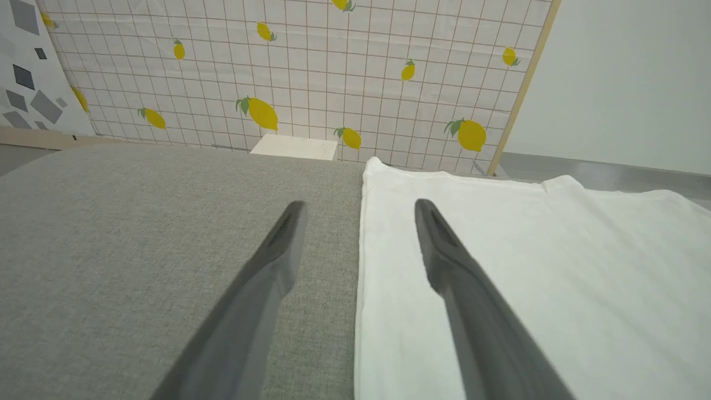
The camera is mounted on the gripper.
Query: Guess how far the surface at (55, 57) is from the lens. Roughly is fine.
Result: It's roughly 29 in from the lens.
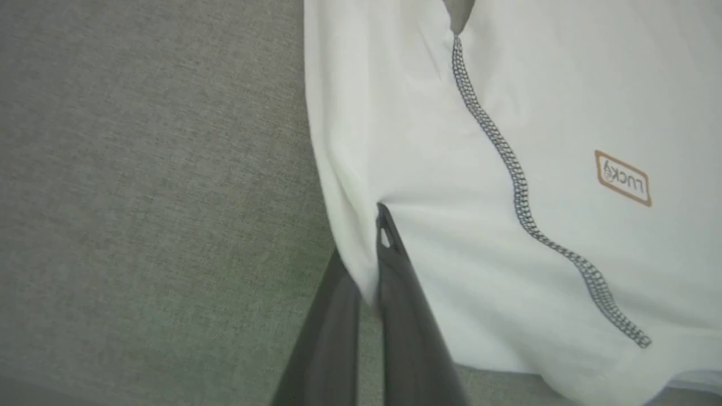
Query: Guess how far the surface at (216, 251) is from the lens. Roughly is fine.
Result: It's roughly 5 in from the lens.
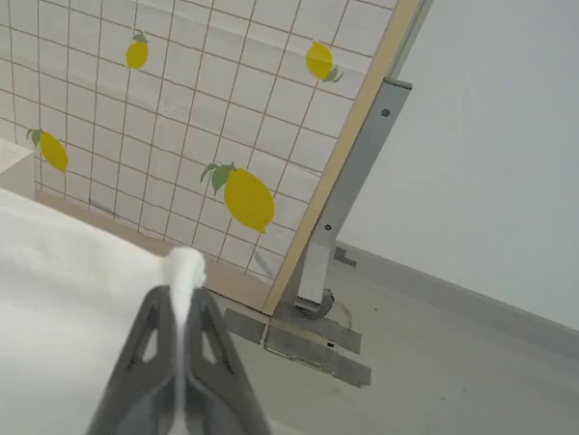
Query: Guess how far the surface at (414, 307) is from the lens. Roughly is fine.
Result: It's roughly 39 in from the lens.
